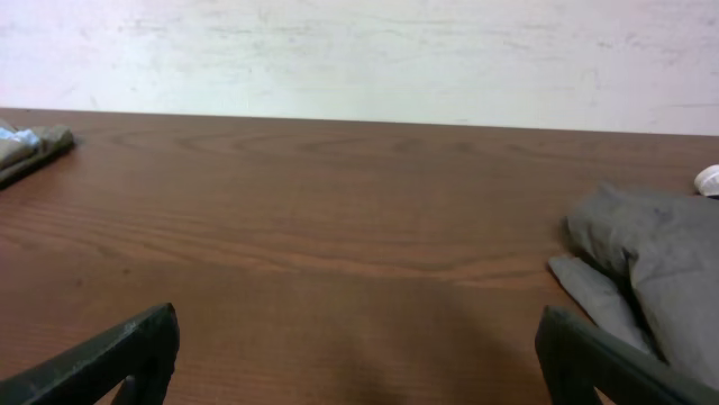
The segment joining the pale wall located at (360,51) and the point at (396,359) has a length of 44cm.
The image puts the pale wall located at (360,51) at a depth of 55cm.
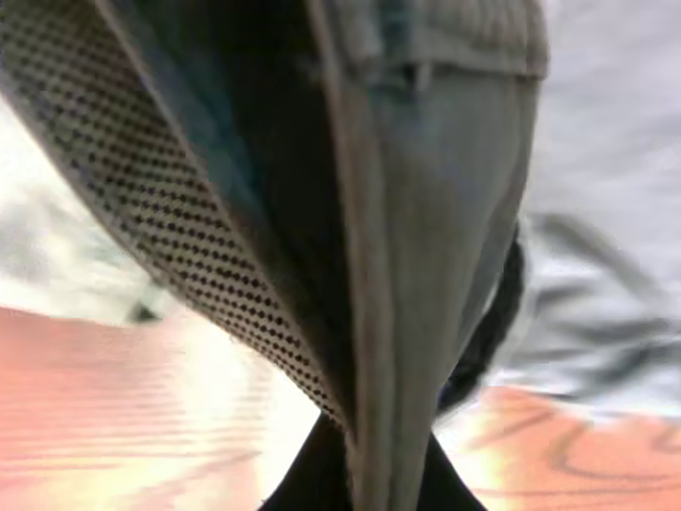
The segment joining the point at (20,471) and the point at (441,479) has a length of 35cm.
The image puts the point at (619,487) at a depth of 37cm.
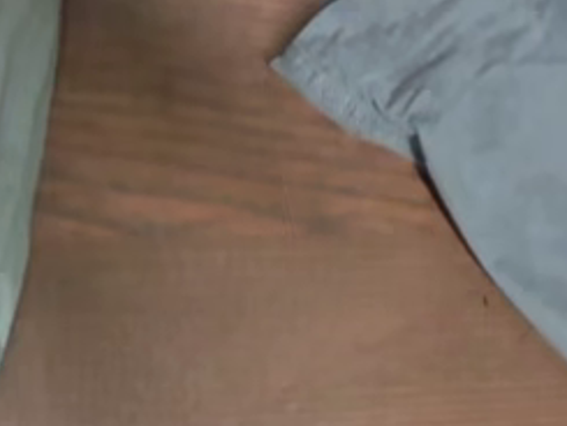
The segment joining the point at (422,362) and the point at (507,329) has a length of 5cm.
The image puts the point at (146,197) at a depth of 36cm.
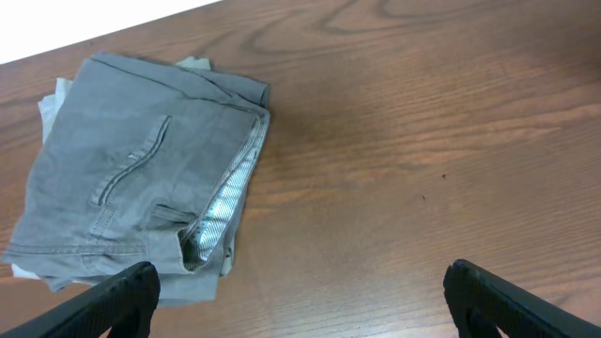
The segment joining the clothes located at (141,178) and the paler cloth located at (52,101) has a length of 27cm.
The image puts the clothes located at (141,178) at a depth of 32cm.
